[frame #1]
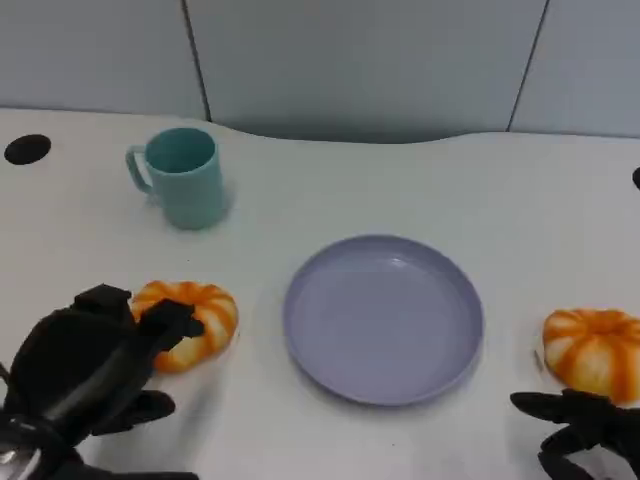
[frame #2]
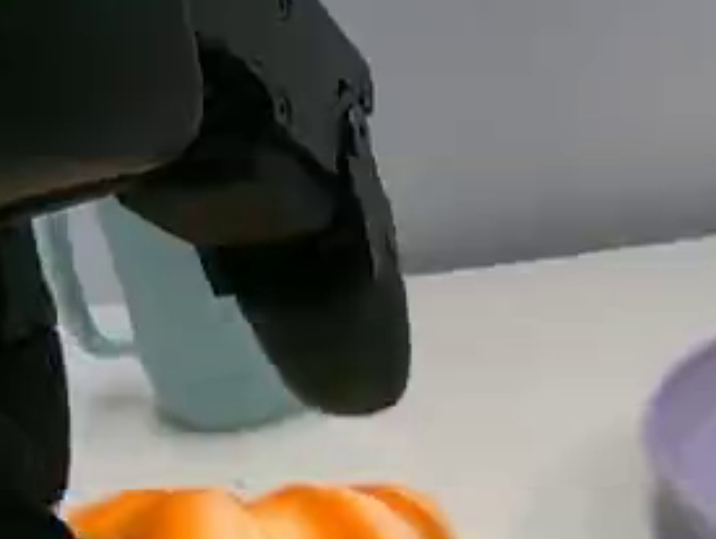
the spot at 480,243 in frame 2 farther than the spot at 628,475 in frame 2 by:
292 millimetres.
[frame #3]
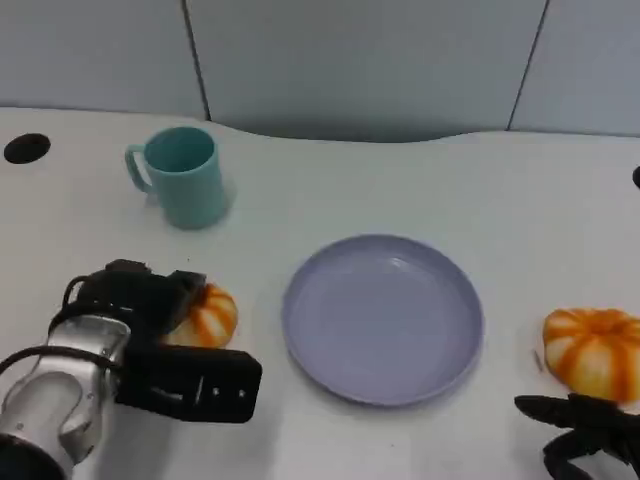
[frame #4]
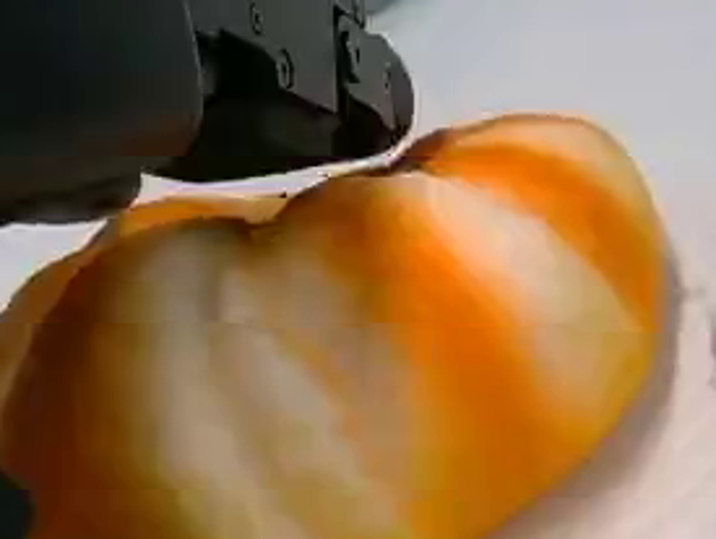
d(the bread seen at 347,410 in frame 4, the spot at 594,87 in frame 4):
107 millimetres.
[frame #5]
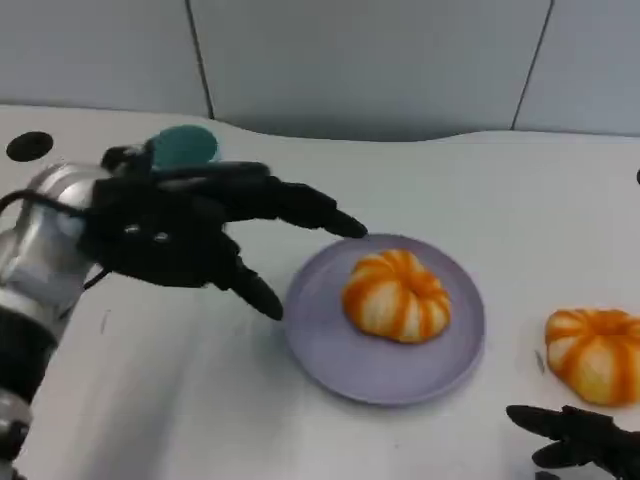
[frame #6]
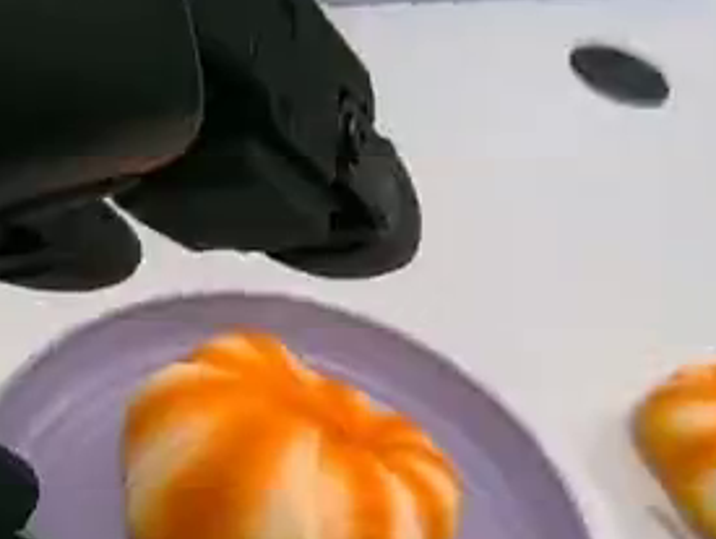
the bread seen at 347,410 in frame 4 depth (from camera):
119 millimetres.
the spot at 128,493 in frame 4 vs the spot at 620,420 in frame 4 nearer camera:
The spot at 128,493 in frame 4.
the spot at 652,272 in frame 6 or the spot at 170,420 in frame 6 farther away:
The spot at 652,272 in frame 6.
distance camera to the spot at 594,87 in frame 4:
203 millimetres.
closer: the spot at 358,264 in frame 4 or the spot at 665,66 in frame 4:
The spot at 358,264 in frame 4.
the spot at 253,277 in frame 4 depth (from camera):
121 millimetres.
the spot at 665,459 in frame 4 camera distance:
136 millimetres.
